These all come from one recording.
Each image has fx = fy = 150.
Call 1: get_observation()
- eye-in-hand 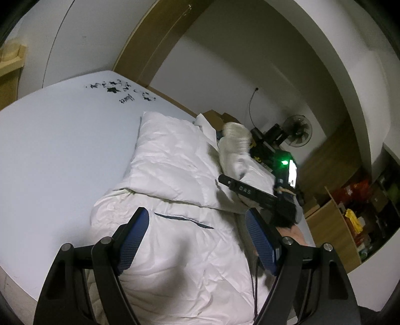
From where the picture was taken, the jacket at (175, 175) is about 30.6 cm away.
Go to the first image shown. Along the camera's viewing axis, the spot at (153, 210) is 21.7 cm out.
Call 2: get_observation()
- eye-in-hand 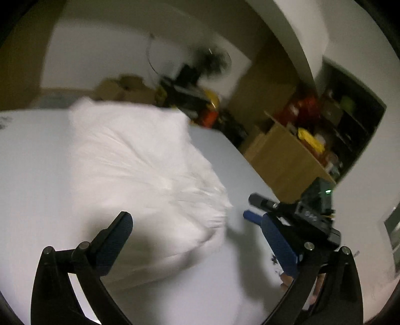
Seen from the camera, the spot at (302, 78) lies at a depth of 122.4 cm.
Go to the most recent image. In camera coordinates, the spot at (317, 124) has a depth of 130.0 cm.
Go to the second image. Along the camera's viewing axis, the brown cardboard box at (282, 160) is 140.2 cm out.
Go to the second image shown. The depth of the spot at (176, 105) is 145.7 cm.
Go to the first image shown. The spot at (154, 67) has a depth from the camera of 130.4 cm.
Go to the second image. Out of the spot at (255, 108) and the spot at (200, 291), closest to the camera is the spot at (200, 291).
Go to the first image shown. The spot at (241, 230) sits 31.7 cm from the camera.
